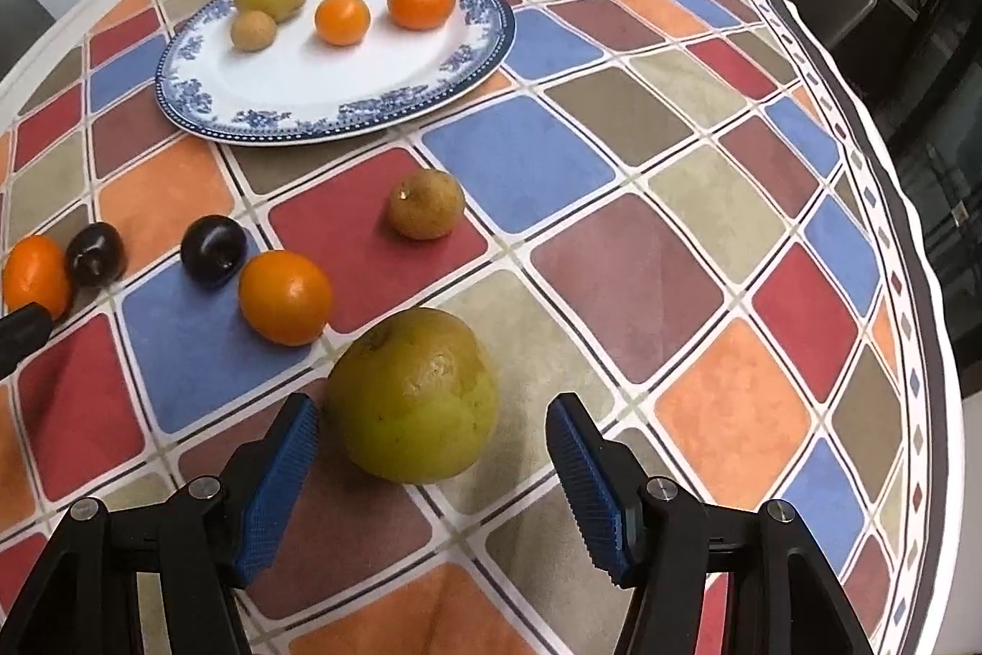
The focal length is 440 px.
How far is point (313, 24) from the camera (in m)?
0.238
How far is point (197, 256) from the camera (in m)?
0.144
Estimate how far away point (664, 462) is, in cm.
13.3
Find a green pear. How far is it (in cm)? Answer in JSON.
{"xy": [414, 393], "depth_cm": 10.0}
